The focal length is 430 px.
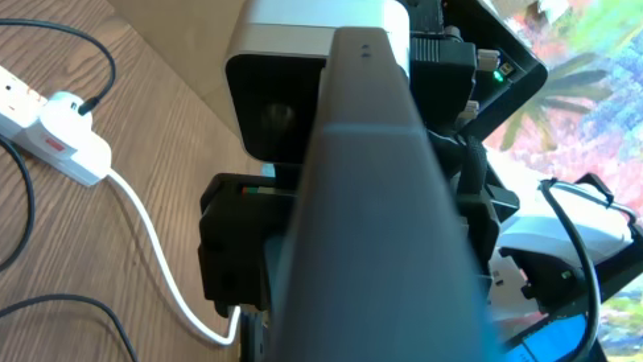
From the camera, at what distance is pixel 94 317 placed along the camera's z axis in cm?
41.1

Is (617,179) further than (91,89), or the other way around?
(617,179)

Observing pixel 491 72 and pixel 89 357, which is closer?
pixel 491 72

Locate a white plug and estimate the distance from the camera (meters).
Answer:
[74, 148], 0.432 meters

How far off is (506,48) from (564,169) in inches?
45.43

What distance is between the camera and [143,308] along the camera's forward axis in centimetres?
46.9

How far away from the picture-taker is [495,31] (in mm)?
181

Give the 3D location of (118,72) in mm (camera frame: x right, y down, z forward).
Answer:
(-316, -170, 663)

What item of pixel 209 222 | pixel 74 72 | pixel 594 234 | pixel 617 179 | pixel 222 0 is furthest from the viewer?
pixel 617 179

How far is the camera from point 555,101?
1.024m

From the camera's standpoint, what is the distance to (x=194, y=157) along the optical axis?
28.97 inches

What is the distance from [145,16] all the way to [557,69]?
88.4 cm

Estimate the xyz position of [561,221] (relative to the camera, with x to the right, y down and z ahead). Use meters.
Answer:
(0.183, 0.031, 0.324)

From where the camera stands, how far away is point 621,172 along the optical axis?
4.020 ft

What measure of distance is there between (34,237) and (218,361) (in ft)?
0.841

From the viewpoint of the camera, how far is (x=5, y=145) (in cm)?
41.6

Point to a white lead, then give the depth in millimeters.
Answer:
(159, 242), 546 millimeters

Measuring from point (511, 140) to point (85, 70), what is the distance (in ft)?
3.132

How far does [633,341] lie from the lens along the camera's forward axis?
1.960 meters
